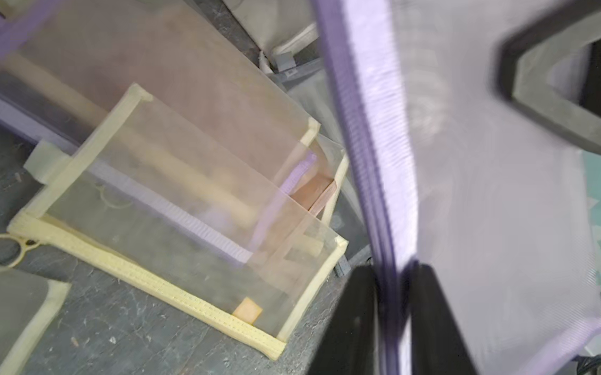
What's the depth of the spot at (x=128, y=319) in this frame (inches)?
12.7 in

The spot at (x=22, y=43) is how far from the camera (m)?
0.289 m

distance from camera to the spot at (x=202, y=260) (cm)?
35.5 cm

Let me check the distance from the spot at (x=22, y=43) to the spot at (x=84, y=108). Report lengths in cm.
5.2 cm

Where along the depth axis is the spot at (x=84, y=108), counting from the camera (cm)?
31.0 cm

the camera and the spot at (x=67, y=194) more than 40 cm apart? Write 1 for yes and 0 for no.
0

